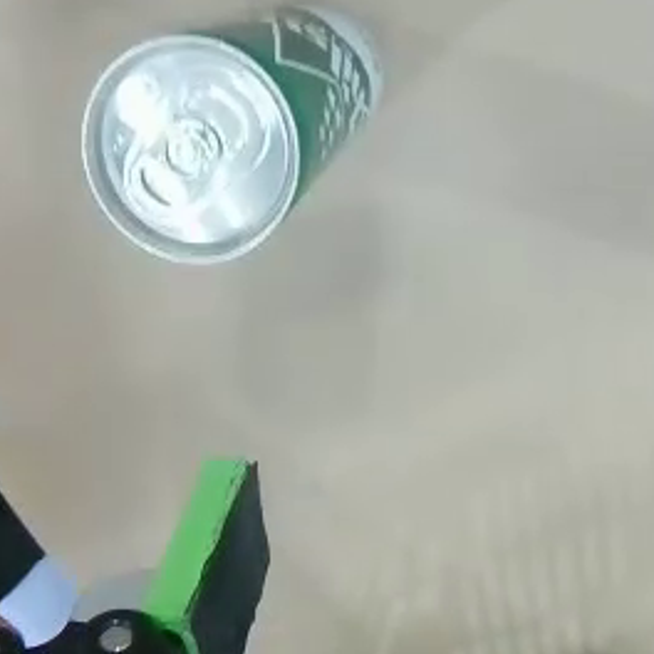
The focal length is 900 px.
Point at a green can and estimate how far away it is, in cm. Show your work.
Pixel: (214, 127)
Opposite edges: (212, 28), (259, 238)
Apparent size = sqrt((259 - 212)**2 + (238 - 28)**2) = 215 px
Actual size ~ 4.8 cm
Distance = focal length * actual size / apparent size = 900 * 4.8 / 215 = 20.1 cm
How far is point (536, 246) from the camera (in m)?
0.33
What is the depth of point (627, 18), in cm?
30.4
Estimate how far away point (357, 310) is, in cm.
34.2
